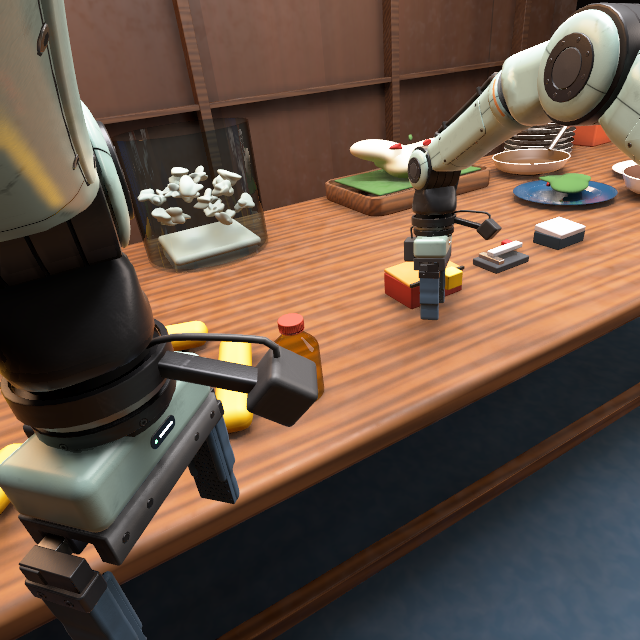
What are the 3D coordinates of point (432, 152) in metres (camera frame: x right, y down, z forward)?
(0.161, -0.239, 0.634)

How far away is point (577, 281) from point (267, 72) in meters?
1.94

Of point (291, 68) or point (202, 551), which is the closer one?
point (202, 551)

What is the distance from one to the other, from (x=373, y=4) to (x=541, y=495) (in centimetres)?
244.2

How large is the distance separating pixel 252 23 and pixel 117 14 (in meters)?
0.60

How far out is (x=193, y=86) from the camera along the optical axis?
2.05 m

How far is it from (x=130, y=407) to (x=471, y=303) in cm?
76.8

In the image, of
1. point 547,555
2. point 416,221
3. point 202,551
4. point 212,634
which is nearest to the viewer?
point 416,221

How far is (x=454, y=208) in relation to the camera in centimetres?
68.0

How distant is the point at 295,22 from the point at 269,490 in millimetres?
2359

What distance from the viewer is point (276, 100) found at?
2.30 meters

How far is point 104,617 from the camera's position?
0.649 feet

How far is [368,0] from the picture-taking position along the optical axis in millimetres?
2322

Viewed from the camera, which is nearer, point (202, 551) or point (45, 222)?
point (45, 222)

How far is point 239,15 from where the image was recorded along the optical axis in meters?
2.07

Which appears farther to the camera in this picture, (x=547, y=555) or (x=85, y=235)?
(x=547, y=555)

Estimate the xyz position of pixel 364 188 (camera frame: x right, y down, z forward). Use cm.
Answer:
(14.4, -42.5, 143.4)

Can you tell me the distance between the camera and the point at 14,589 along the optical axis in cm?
45.3

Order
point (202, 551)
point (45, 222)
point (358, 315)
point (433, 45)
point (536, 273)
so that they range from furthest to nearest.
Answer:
point (433, 45) > point (202, 551) > point (536, 273) > point (358, 315) > point (45, 222)

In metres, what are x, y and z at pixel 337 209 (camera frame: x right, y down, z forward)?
(0.058, -0.368, 1.478)

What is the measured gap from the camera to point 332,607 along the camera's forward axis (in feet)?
3.64

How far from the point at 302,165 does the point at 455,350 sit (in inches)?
80.21

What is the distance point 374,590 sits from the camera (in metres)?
1.13
